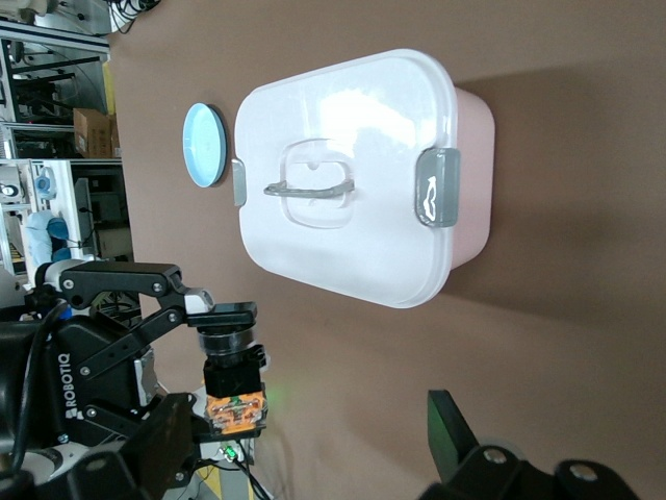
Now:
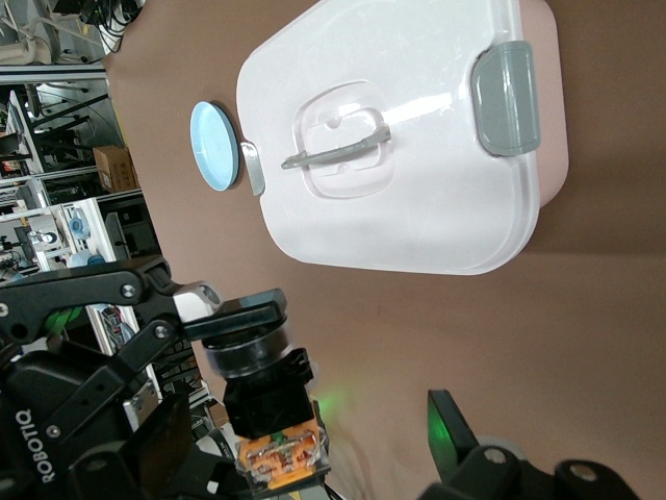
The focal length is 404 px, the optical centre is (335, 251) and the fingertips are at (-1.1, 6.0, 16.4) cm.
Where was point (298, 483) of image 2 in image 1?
[242, 433]
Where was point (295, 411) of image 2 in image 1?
[250, 384]
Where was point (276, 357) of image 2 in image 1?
[244, 347]
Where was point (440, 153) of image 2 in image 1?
[388, 212]
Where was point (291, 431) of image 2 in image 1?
[245, 397]
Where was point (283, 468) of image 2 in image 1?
[234, 421]
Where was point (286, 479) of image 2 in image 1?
[235, 429]
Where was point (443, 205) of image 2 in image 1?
[384, 252]
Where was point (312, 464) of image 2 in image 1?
[254, 422]
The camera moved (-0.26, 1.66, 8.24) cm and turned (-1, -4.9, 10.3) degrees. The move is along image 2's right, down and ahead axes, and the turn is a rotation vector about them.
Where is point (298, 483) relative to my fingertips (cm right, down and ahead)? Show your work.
Same point in image 1: (242, 433)
Lens distortion: small
Corrected for the turn = (242, 433) rotated by (1, 4.9, -10.3) degrees = (311, 433)
Parallax in y = 433 − 483 = -50 px
Pixels from centre = 433 − 251 = 182 px
Depth = (focal length × move down − pixels from centre × move ahead) / parallax = (404 × 1.66 − 182 × 8.24) / (-50) = (670.64 − 1499.68) / (-50) = -829.04 / (-50) = 16.6 cm
Right of the camera = (x − centre x) × depth / focal length = (298 − 335) × 16.6 / 404 = -1.5 cm
Down from the camera = (y − centre y) × depth / focal length = (483 − 251) × 16.6 / 404 = 9.5 cm
From the fingertips = (right, down, depth) − fingertips = (-1.5, 9.5, 16.6) − (-1.1, 6.0, 16.4) = (-0.4, 3.5, 0.2) cm
Would the fingertips close on that exact spot? no
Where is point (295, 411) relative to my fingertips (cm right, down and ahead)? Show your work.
Same point in image 1: (250, 384)
Lens distortion: small
Corrected for the turn = (250, 384) rotated by (1, 4.9, -10.3) degrees = (310, 385)
Parallax in y = 385 − 411 = -26 px
Pixels from centre = 385 − 251 = 134 px
Depth = (focal length × move down − pixels from centre × move ahead) / parallax = (404 × 1.66 − 134 × 8.24) / (-26) = (670.64 − 1104.16) / (-26) = -433.52 / (-26) = 16.7 cm
Right of the camera = (x − centre x) × depth / focal length = (295 − 335) × 16.7 / 404 = -1.7 cm
Down from the camera = (y − centre y) × depth / focal length = (411 − 251) × 16.7 / 404 = 6.6 cm
From the fingertips = (right, down, depth) − fingertips = (-1.7, 6.6, 16.7) − (-1.1, 6.0, 16.4) = (-0.6, 0.6, 0.3) cm
Would the fingertips close on that exact spot? yes
